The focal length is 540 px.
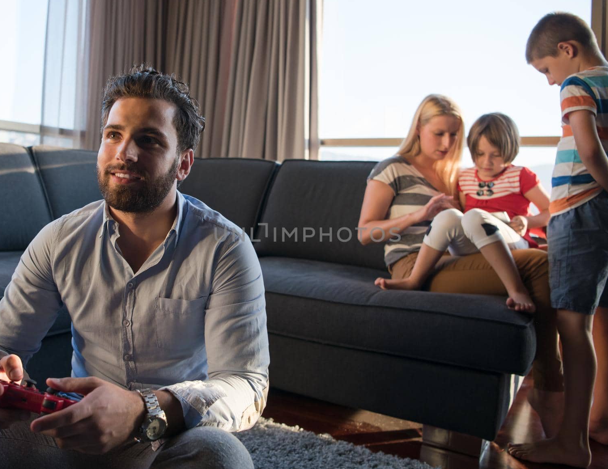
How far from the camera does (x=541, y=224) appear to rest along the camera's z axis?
2.02m

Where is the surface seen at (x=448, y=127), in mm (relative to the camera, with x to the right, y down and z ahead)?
(532, -395, 1996)

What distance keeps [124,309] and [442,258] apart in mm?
1201

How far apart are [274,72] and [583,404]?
2.79m

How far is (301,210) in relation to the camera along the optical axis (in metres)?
2.46

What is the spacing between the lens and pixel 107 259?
1027mm

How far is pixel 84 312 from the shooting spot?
1.02 meters

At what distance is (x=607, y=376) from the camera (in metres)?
1.74

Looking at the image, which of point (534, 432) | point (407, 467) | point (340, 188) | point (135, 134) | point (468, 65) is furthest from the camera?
point (468, 65)

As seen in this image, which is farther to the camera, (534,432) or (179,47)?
(179,47)

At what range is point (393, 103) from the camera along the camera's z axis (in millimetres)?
3384

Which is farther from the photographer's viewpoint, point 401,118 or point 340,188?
point 401,118

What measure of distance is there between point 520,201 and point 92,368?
1.62m

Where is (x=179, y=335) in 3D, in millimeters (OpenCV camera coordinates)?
(-231, 187, 1005)

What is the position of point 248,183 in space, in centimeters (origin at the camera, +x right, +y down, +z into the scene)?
(-27, -25, 263)

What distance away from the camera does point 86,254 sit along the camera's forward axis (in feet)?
3.38

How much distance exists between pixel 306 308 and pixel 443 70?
2.05 meters

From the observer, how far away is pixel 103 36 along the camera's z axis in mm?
3574

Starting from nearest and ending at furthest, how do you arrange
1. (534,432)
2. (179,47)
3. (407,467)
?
(407,467), (534,432), (179,47)

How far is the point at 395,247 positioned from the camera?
1.99 meters

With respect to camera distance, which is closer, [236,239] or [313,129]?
[236,239]

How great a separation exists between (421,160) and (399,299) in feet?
2.27

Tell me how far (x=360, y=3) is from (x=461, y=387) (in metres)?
2.76
